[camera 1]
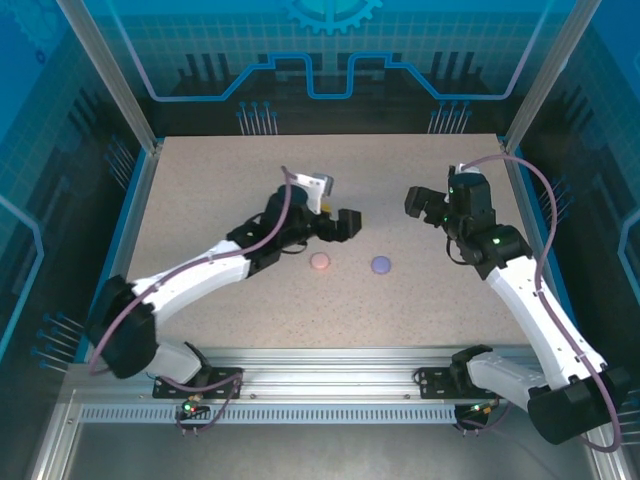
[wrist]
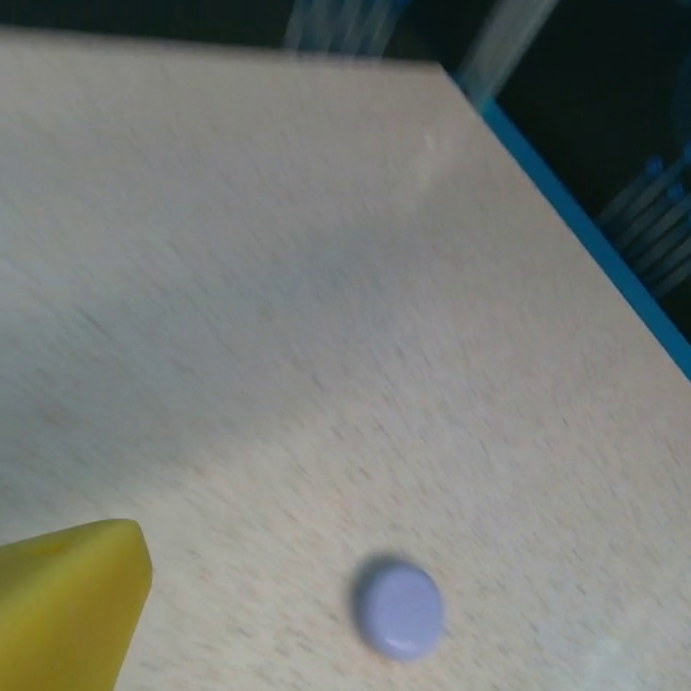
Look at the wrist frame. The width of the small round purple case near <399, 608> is 0.055 metres.
